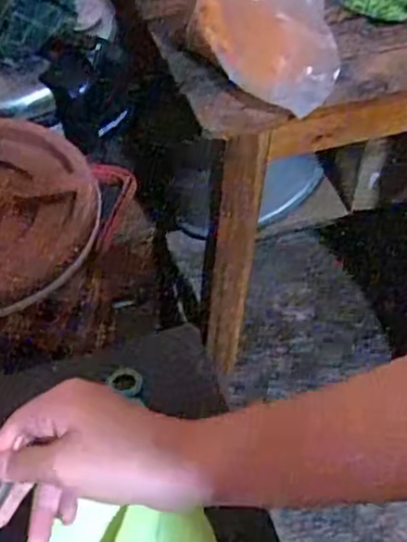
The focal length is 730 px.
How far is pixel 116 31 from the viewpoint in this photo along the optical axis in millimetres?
1043

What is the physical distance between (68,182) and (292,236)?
0.794m

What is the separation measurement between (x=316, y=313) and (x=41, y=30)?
894mm

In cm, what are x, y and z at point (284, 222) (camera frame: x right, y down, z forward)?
(16.3, -9.9, 149.1)

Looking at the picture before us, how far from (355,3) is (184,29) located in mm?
281

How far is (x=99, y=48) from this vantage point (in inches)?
40.04

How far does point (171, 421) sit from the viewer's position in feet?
1.353

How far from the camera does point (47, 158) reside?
2.711ft

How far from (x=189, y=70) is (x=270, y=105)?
0.130 m

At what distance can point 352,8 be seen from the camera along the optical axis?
1.061 m

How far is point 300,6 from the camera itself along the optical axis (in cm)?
84.1

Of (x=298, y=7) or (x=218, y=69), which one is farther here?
(x=218, y=69)

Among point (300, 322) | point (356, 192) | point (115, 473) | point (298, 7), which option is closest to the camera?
point (115, 473)

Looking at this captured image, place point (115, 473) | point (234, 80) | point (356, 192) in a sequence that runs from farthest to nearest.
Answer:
1. point (356, 192)
2. point (234, 80)
3. point (115, 473)

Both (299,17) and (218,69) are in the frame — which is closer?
(299,17)

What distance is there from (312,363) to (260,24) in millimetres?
924

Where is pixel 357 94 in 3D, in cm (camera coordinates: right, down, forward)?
(19.8, -22.8, 93.4)

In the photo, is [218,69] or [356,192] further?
[356,192]

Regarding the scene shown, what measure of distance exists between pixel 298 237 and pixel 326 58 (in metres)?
0.682

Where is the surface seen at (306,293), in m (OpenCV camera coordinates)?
(0.223, 0.046, 1.610)

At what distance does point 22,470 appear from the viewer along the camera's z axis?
0.409m

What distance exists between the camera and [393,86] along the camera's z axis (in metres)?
0.950

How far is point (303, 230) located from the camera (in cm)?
150.6
